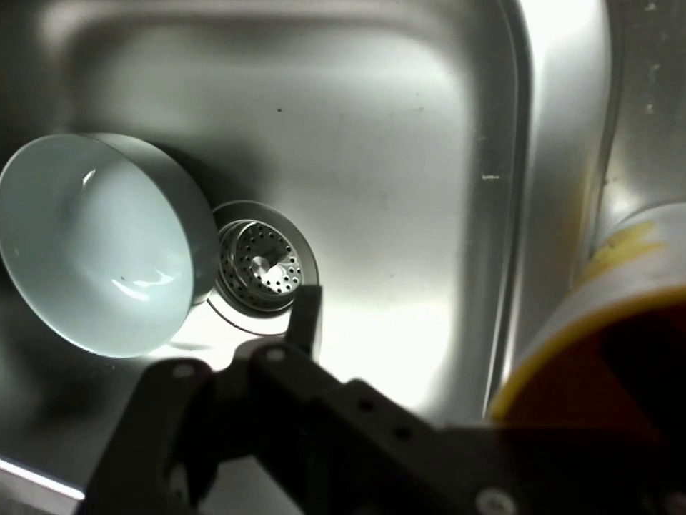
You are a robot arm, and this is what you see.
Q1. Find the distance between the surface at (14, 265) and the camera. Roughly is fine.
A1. 18 in.

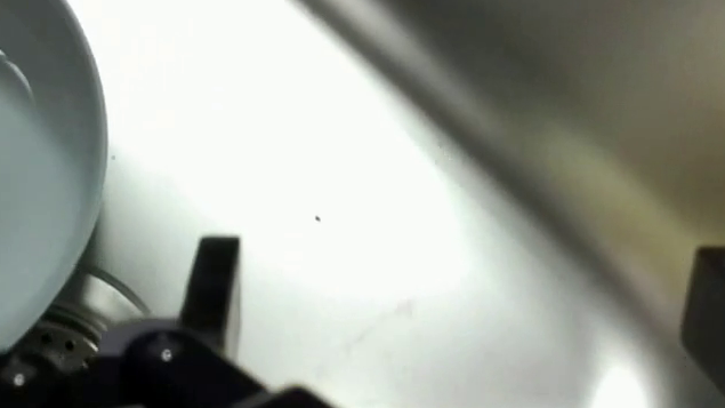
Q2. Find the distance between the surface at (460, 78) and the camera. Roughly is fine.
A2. 14 in.

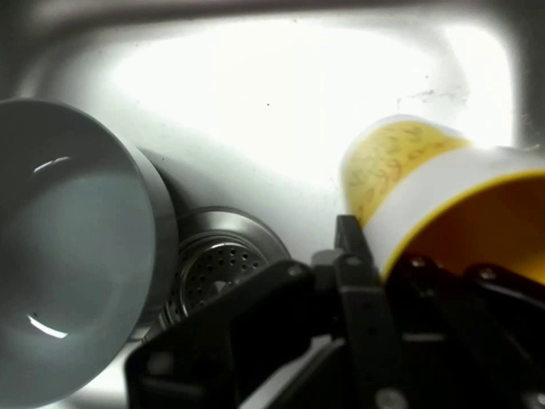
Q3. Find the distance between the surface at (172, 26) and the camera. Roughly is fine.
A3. 12 in.

